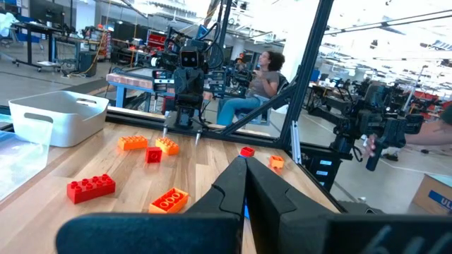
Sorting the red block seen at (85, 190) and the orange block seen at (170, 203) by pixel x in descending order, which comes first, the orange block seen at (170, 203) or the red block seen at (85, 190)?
The orange block
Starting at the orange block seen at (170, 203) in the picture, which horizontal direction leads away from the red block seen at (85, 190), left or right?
Right
